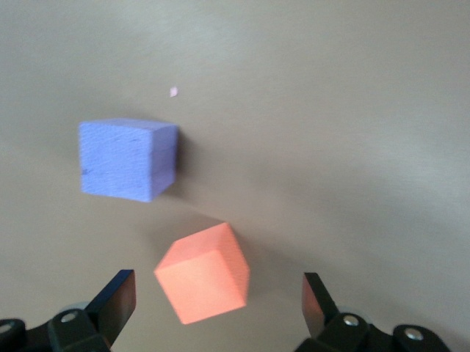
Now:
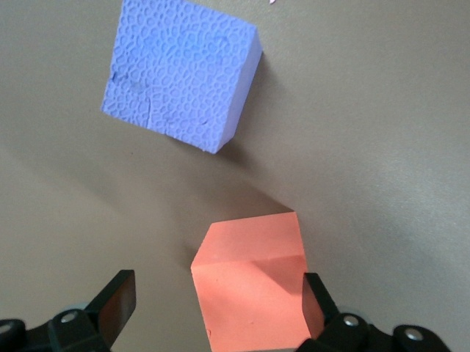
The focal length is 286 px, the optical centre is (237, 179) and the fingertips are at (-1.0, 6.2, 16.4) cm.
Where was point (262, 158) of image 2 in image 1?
[197, 191]
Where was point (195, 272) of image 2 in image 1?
[160, 273]
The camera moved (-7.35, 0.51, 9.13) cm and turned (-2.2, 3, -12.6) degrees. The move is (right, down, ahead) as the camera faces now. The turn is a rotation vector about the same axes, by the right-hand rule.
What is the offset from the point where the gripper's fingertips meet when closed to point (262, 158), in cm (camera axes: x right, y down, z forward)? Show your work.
Same point in image 1: (197, 191)
Lens distortion: small
Without the rotation = (197, 191) rotated by (2.2, -3, 12.6) degrees = (181, 169)
Shift in x = 181 - 262 = -81 px
Pixels from centre = 181 - 237 = -56 px
Depth = (focal length * move right - pixels from centre * move ahead) / shift = (286 * (-7.35) - (-56) * 9.13) / (-81) = (-2102.1 - (-511.28)) / (-81) = -1590.82 / (-81) = 19.6 cm
Right of the camera = (x - centre x) * depth / focal length = (262 - 237) * 19.6 / 286 = 1.7 cm
Down from the camera = (y - centre y) * depth / focal length = (158 - 179) * 19.6 / 286 = -1.4 cm
Offset = (right, down, depth) - fingertips = (1.7, -1.4, 19.6) - (-1.0, 6.2, 16.4) = (2.7, -7.6, 3.2) cm
If I closed now, would that point be between the fingertips? no
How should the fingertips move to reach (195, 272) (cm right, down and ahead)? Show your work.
Same point in image 1: (160, 273)
Lens distortion: small
Without the rotation = (160, 273) rotated by (2.2, -3, 12.6) degrees = (127, 242)
Shift in x = 127 - 195 = -68 px
Pixels from centre = 127 - 237 = -110 px
Depth = (focal length * move right - pixels from centre * move ahead) / shift = (286 * (-7.35) - (-110) * 9.13) / (-68) = (-2102.1 - (-1004.3)) / (-68) = -1097.8 / (-68) = 16.1 cm
Right of the camera = (x - centre x) * depth / focal length = (195 - 237) * 16.1 / 286 = -2.4 cm
Down from the camera = (y - centre y) * depth / focal length = (272 - 179) * 16.1 / 286 = 5.2 cm
Offset = (right, down, depth) - fingertips = (-2.4, 5.2, 16.1) - (-1.0, 6.2, 16.4) = (-1.4, -1.0, -0.3) cm
If I closed now, would that point be between the fingertips? yes
